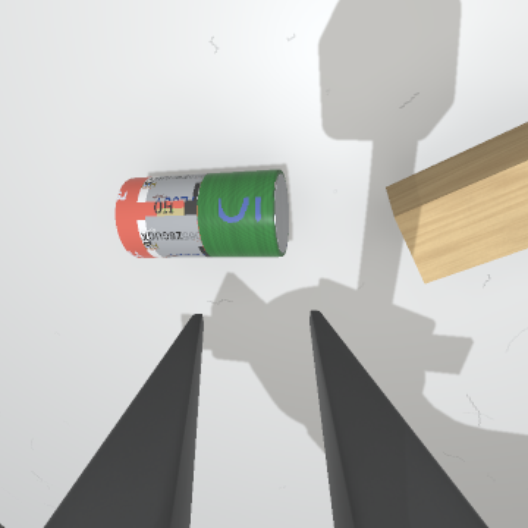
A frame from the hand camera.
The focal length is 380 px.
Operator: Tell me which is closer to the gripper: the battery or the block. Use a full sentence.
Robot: In the comparison of the battery and the block, the gripper's nearest is the battery.
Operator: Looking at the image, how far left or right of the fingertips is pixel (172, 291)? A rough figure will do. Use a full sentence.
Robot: The horizontal offset in the image from the tool tip to pixel (172, 291) is 42 mm left.
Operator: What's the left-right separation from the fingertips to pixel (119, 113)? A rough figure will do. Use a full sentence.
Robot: To be in line with pixel (119, 113), the fingertips should slide 55 mm left.
